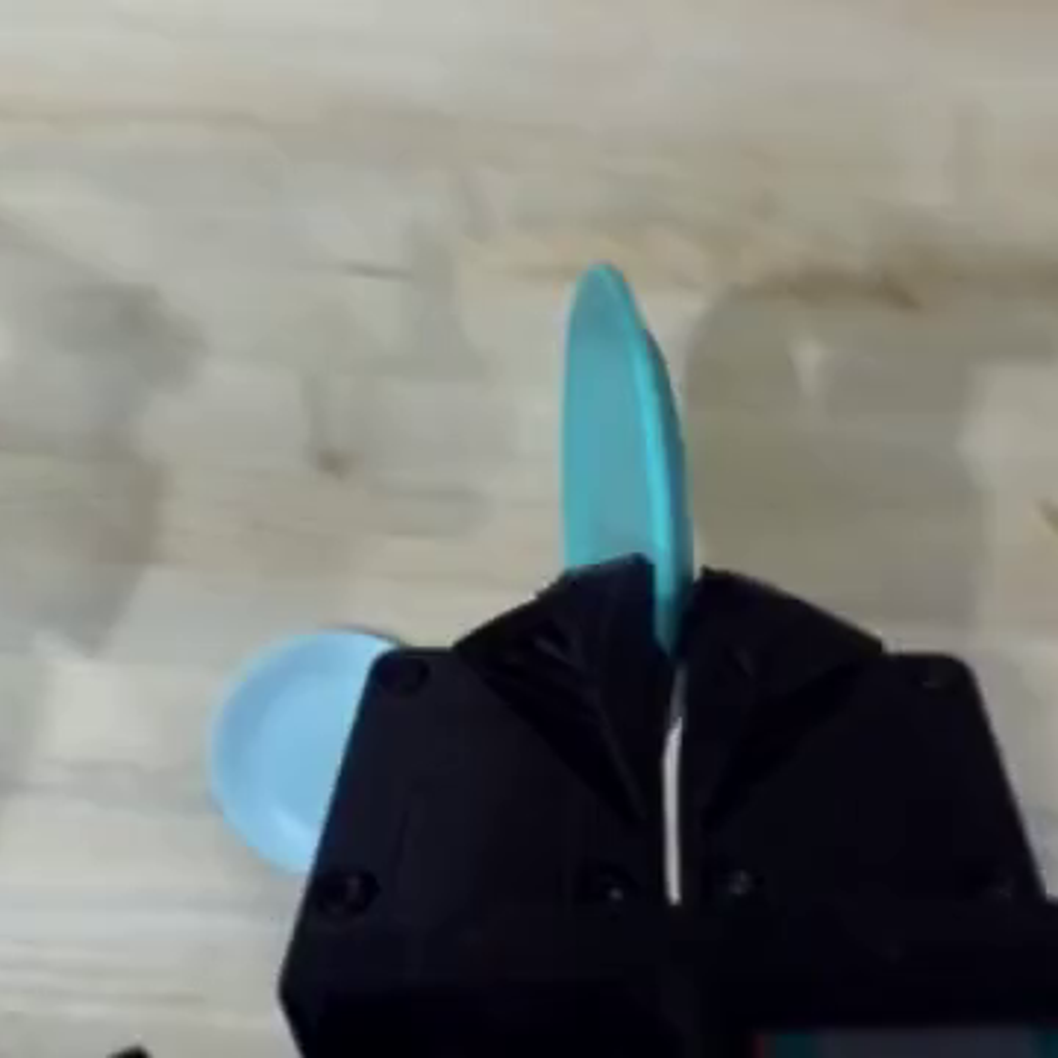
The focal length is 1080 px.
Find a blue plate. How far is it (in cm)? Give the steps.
Position in the image: (289, 709)
Edges: (245, 842), (323, 633)
Apparent size = √((323 − 245)² + (842 − 633)²) = 223 px
Actual size ≈ 10.2 cm
Depth = focal length × actual size / apparent size = 1080 × 10.2 / 223 = 49.4 cm
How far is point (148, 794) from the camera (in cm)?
48.5
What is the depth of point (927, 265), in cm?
45.0
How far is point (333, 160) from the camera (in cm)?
45.5
